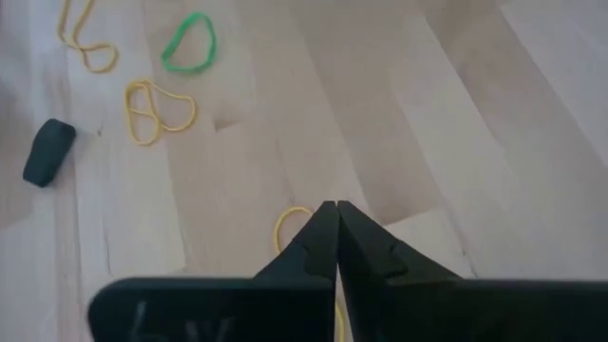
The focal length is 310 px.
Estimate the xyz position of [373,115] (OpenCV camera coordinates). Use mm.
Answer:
(52, -40, 226)

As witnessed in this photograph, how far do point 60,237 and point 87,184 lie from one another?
1.95 inches

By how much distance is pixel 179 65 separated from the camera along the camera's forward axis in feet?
0.925

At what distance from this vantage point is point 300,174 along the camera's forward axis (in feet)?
0.743

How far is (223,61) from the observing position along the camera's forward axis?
0.889 ft

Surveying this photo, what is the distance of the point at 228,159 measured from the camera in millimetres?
244

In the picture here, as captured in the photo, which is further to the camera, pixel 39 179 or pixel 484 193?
pixel 39 179

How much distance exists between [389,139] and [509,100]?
83 millimetres

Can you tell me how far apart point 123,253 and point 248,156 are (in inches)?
4.96

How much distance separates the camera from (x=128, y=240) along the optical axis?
245 mm

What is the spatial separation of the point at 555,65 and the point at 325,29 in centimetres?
16.6

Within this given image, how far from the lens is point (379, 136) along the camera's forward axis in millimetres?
220

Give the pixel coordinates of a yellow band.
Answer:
[289,223]

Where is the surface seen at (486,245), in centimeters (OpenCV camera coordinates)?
(11.2, 4.6, 18.6)

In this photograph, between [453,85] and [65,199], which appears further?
[65,199]

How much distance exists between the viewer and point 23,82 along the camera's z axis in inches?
12.89

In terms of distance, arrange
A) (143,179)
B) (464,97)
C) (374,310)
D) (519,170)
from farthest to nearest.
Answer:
(143,179) > (464,97) > (519,170) > (374,310)

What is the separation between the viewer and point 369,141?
221 millimetres
